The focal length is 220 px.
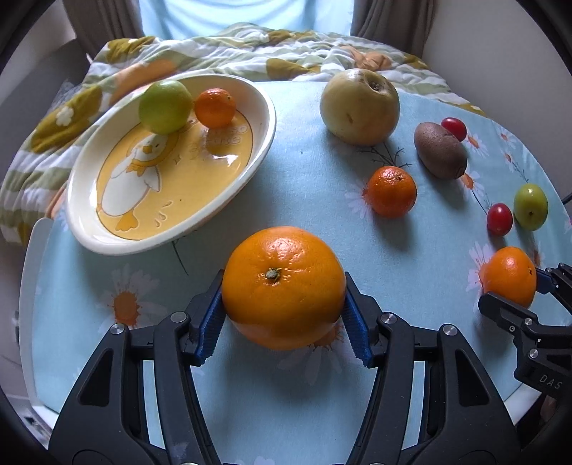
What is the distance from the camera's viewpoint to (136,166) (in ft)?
0.54

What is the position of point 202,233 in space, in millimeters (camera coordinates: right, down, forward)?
(-57, 10, 144)

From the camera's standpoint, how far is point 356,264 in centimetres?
13.4

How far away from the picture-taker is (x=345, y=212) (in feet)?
0.50

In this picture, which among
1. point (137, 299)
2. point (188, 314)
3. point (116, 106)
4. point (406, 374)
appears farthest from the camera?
point (116, 106)

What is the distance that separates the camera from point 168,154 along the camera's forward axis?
0.17 metres

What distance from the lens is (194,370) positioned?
0.10 metres

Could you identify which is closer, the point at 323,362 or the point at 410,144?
the point at 323,362

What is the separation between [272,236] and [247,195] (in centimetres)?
7.1

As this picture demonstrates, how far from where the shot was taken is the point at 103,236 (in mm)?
117

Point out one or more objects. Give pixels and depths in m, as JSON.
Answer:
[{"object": "mandarin", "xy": [215, 107], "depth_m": 0.159}, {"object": "duck plate", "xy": [265, 107], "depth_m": 0.155}, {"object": "green fruit", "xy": [165, 106], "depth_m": 0.150}]

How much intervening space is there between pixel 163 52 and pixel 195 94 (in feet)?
2.06

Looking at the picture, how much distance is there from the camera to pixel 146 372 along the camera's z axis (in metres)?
0.10

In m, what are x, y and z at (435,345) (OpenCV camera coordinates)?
(0.057, 0.048, 0.058)

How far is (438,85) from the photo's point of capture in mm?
570

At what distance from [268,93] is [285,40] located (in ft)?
2.75

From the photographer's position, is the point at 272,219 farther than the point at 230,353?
Yes
